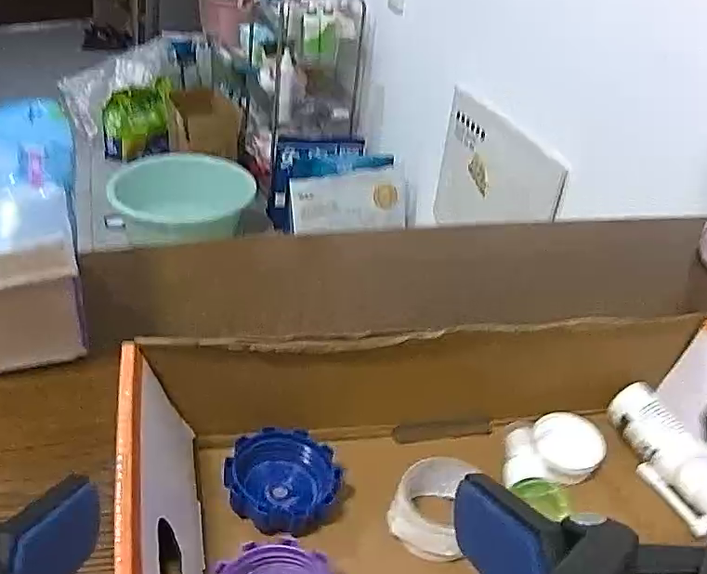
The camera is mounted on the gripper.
**Compute the depth of the point at (96,219) in camera coordinates.**
~6.5 ft.

**Quick one: depth of the point at (251,351)?**
~1.0 ft.

**Compare the point at (615,315) with the point at (349,144): which one is closer to the camera?**
The point at (615,315).

**Please give distance of the point at (229,322) from the point at (349,144).**
~5.1 ft.

**The point at (442,95) from the point at (615,315), distance?**
~3.8 ft.

**What's nearer the camera in this picture, the point at (442,95) or the point at (229,322)?**
The point at (229,322).

**How far off is the point at (96,219) from the point at (507,61)?**
~4.3 ft.

**how far away is the point at (507,61) from the camera in this shot**
~4.2 ft.

